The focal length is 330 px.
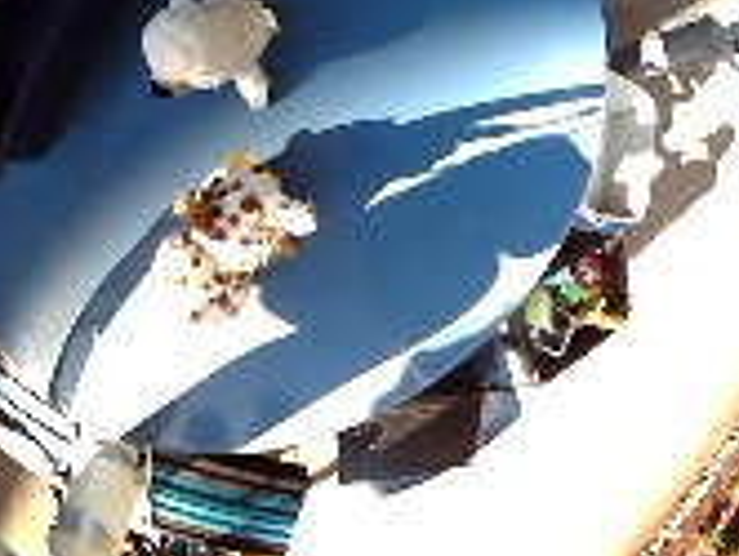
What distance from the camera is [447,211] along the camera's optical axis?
0.391 m

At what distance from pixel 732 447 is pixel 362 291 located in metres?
5.292

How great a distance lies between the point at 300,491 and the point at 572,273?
1101 mm

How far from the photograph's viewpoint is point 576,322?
1074 mm

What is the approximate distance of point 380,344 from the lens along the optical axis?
0.406 m

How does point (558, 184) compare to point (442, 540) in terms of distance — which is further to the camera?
point (442, 540)

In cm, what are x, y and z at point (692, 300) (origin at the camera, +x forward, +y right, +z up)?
(166.0, 227.8, -18.5)

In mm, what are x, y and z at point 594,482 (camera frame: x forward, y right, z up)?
(1729, 1427, -1468)

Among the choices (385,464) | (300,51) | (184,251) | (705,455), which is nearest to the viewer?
(184,251)

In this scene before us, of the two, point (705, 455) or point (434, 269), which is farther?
point (705, 455)

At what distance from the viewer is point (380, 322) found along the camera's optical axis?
40.1cm

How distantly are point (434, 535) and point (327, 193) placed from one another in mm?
1861

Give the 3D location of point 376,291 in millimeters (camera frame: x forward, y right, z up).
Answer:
(393, 7, -16)

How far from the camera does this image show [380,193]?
37.4 cm

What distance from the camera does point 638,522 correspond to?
2.055 metres

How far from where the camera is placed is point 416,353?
0.417 meters

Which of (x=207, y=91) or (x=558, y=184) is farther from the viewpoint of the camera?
(x=558, y=184)

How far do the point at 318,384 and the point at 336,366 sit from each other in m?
0.030

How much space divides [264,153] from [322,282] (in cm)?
14.8

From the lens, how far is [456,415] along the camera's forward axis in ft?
2.512

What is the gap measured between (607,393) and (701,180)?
1.683 metres

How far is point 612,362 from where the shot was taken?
1568 millimetres

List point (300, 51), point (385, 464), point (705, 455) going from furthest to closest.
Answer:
point (705, 455) > point (385, 464) > point (300, 51)
